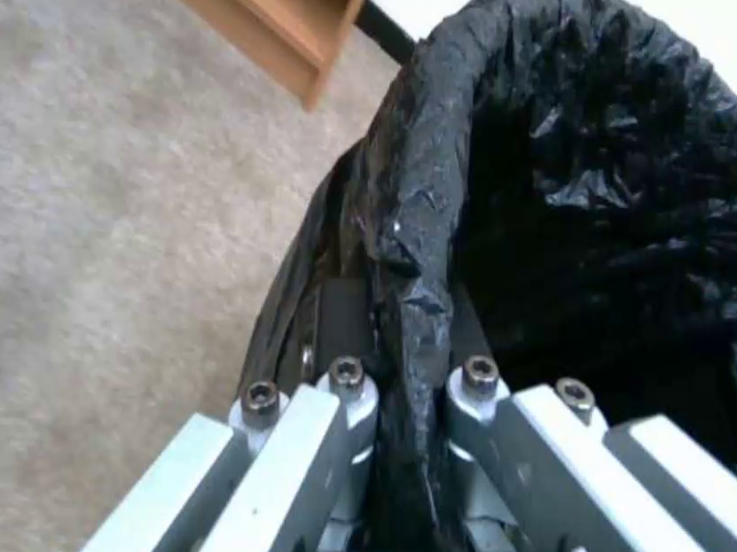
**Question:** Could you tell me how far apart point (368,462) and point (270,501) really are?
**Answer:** 0.033 metres

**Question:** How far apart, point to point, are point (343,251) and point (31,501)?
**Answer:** 0.293 metres

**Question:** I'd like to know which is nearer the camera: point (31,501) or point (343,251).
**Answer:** point (343,251)

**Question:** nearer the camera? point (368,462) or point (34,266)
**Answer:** point (368,462)

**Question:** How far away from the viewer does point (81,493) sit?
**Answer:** 0.300 metres

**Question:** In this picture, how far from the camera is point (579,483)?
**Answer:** 0.066 metres

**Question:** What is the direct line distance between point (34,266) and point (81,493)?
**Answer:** 0.151 metres

